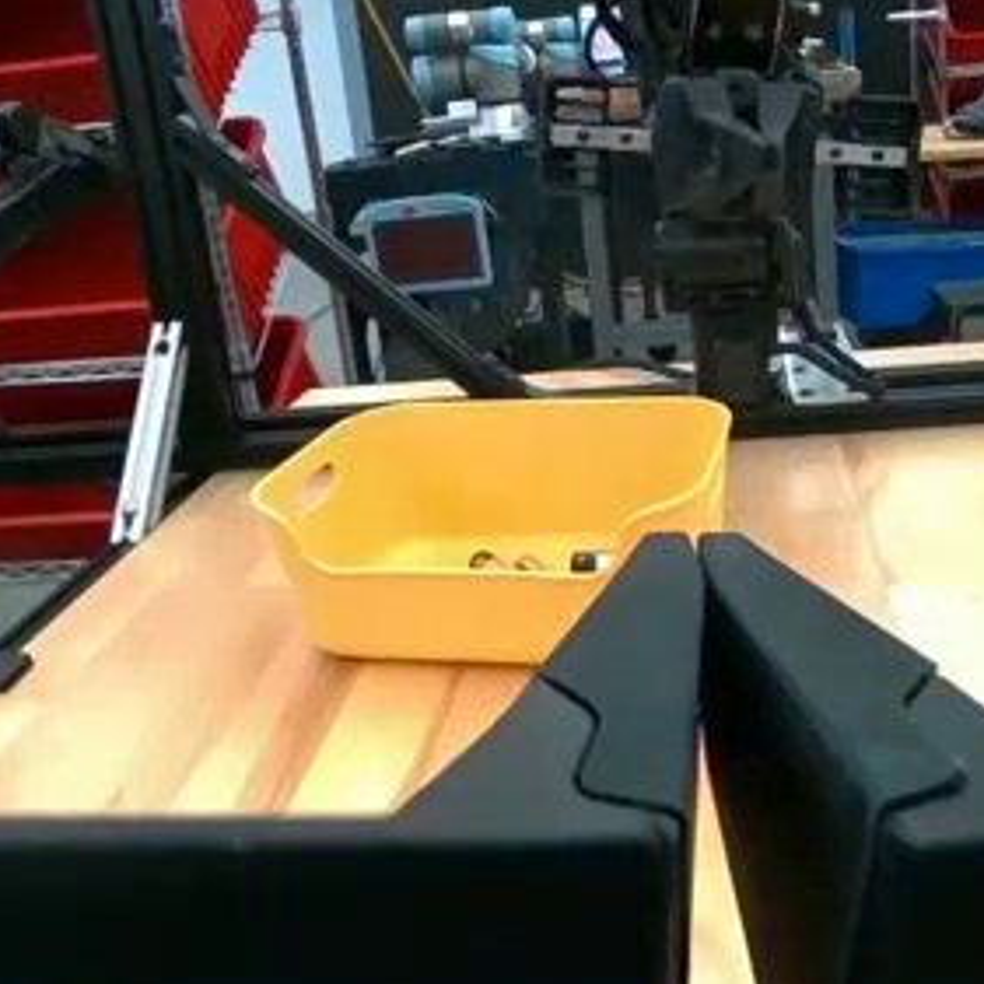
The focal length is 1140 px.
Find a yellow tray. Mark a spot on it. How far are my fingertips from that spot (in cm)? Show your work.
Where the fingertips would meet: at (697, 567), depth ~ 10.9 cm
Yellow tray: at (428, 484), depth ~ 58.4 cm
Ahead = object depth - fingertip depth = 58.4 - 10.9 = 47.5 cm
Right of the fingertips ~ -9.2 cm
Down from the fingertips ~ 3.9 cm
Distance = sqrt(ahead**2 + right**2 + down**2) = sqrt(47.5**2 + (-9.2)**2 + 3.9**2) = 48.5 cm
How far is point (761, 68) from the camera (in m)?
0.556
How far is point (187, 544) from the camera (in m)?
0.654
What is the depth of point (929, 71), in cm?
346.9
